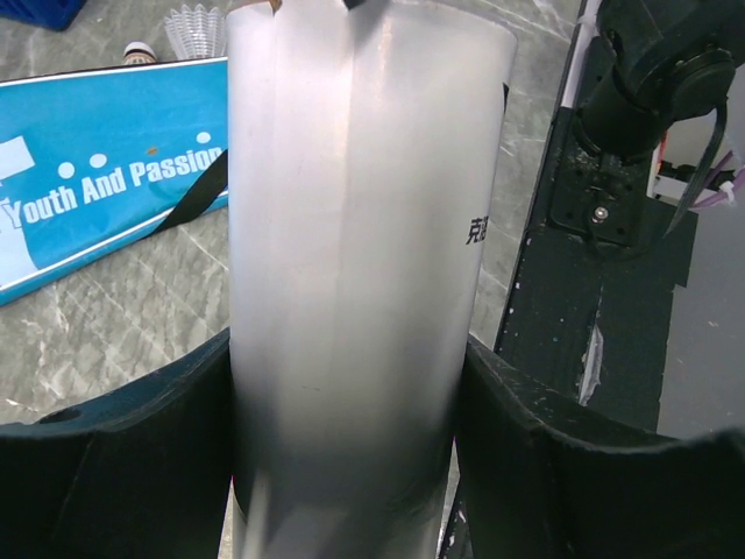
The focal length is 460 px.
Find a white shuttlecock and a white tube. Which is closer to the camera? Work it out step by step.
White shuttlecock: pixel (194, 32), depth ~ 42.3 cm
White tube: pixel (366, 113), depth ~ 8.1 cm
Compare the depths: 8.1 < 42.3
Answer: white tube
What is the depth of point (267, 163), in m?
0.089
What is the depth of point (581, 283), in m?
0.339
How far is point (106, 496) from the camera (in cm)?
6.4
